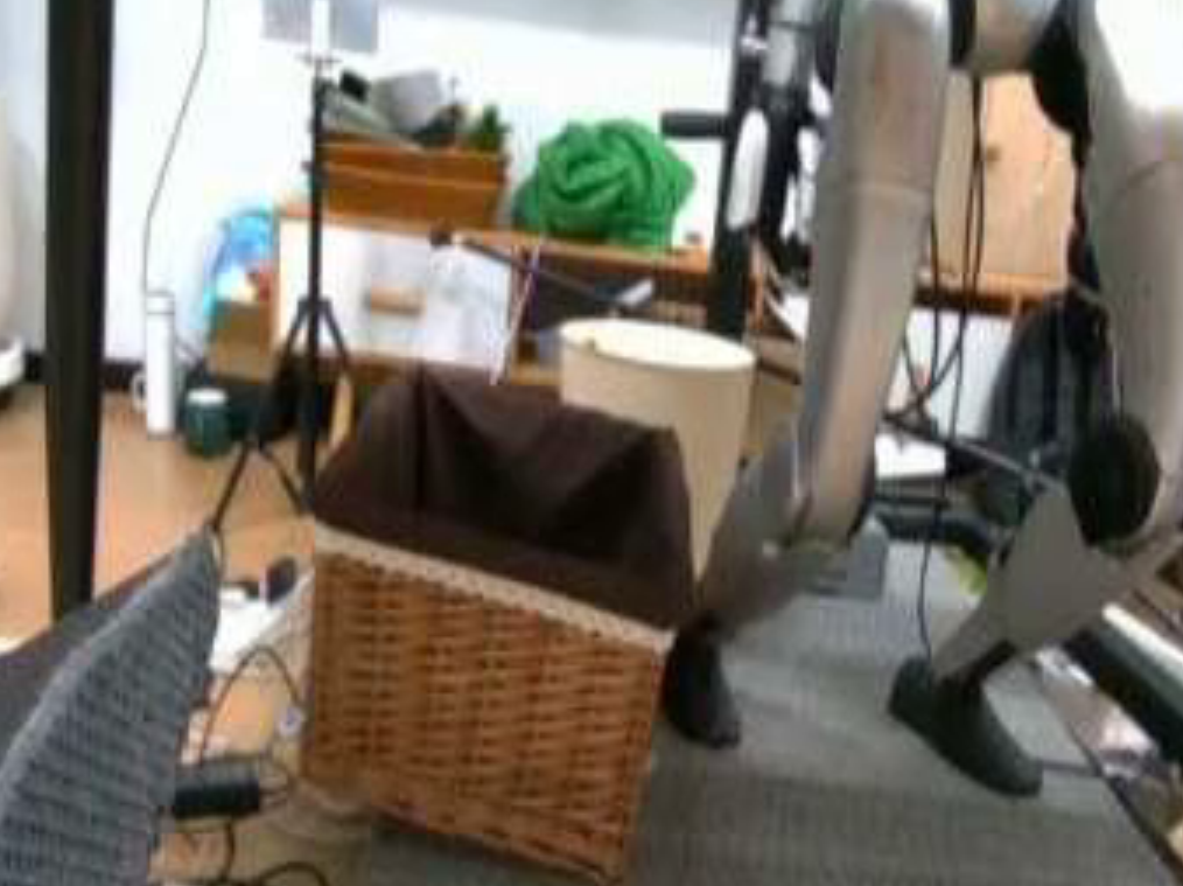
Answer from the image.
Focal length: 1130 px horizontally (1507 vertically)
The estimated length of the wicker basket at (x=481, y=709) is 28.8 cm.
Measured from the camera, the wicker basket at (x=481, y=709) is 96.4 cm away.
